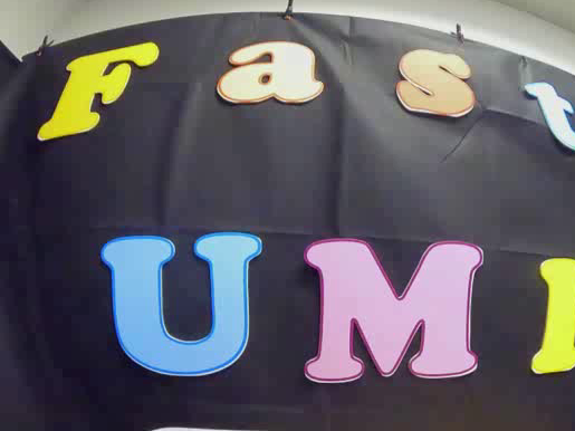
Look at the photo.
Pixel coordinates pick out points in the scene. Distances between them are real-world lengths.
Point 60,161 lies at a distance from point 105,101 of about 194 mm.
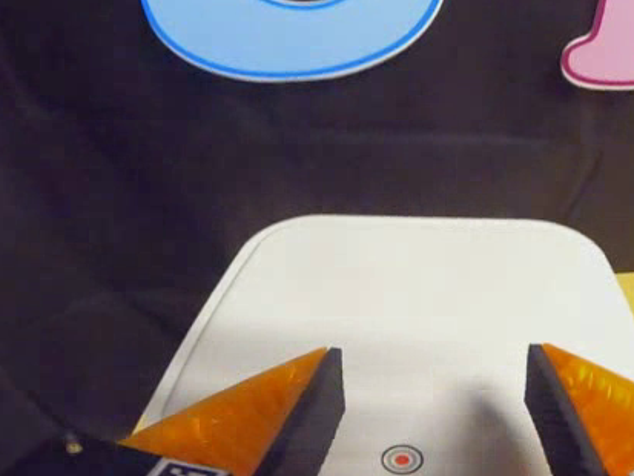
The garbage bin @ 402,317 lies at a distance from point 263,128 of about 310 mm.
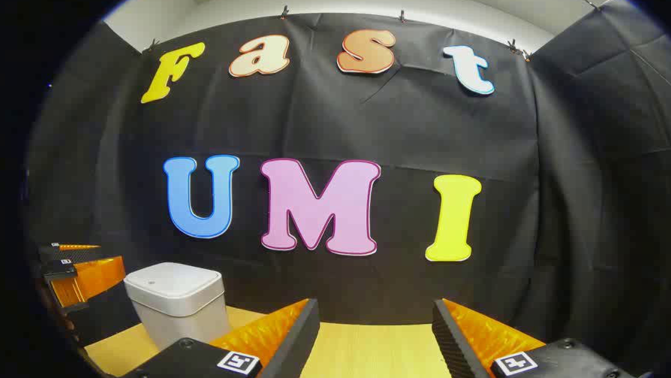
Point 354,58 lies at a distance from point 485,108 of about 542 mm.
